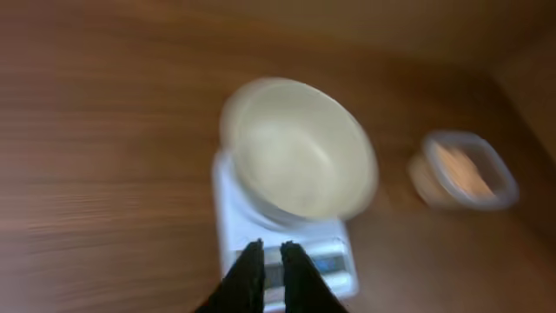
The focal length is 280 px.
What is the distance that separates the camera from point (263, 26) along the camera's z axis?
1.792 feet

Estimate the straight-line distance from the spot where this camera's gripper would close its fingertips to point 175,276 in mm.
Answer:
232

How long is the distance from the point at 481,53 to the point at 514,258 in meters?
0.54

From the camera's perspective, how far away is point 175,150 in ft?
1.16

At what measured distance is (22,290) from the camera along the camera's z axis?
237 mm

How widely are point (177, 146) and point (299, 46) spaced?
0.33m

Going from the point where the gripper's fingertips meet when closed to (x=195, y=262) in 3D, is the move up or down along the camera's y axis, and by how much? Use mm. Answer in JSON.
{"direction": "down", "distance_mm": 77}

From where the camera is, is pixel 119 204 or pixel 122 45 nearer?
pixel 119 204

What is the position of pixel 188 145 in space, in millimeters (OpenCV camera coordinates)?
(-116, -15, 362)

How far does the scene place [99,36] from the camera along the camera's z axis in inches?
15.59

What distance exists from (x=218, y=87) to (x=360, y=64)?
0.33 meters

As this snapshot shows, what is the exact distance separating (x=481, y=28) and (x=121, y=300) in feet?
2.86

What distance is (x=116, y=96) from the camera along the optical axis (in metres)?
0.36

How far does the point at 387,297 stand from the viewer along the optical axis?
35.6cm

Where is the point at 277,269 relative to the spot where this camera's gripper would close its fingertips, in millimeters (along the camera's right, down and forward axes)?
(-1, 88, 209)

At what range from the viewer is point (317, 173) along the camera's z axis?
1.182ft

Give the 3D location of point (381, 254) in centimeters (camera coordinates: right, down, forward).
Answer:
(14.1, 13.3, 38.5)

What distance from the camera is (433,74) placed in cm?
70.9

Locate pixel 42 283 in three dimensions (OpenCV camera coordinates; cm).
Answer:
(-20.7, 11.0, 24.3)

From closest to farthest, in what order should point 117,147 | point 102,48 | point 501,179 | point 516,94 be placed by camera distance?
point 117,147 → point 102,48 → point 501,179 → point 516,94

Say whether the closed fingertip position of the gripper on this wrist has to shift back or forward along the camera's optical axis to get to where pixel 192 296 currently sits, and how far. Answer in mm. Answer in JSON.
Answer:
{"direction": "forward", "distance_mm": 185}

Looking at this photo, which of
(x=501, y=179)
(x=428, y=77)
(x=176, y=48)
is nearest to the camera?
(x=176, y=48)

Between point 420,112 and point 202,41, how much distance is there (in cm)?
45.6

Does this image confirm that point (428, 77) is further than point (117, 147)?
Yes

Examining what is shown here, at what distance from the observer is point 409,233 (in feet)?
1.38

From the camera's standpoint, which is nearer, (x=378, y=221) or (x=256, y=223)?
(x=256, y=223)

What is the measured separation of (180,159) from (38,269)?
0.547 ft
